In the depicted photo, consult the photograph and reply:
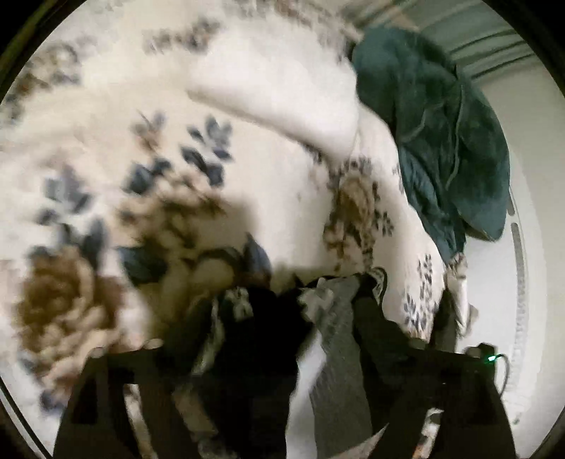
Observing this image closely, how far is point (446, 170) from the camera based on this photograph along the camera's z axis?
540 mm

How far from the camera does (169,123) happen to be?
203 millimetres

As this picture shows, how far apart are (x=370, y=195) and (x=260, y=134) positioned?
0.24 metres

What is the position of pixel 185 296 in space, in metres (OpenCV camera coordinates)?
(-0.097, 0.056, 0.193)

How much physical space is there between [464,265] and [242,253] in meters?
0.74

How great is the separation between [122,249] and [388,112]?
62.2 centimetres

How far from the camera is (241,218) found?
0.24m

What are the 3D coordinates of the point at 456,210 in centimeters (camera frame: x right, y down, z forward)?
(59.2, -9.9, 55.9)

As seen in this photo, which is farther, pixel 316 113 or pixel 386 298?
pixel 386 298

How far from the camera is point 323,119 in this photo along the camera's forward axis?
10.47 inches

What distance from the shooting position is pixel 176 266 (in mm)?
193

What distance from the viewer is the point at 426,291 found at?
48.6cm

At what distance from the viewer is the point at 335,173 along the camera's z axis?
341 mm

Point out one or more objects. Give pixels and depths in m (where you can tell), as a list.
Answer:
- teal garment (441, 141): 0.513 m
- bedspread (105, 148)

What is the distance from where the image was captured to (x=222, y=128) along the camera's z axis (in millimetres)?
240

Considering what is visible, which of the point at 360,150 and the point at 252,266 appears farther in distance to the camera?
the point at 360,150

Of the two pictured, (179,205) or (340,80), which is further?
(340,80)

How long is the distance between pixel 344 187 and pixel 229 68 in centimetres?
25.7
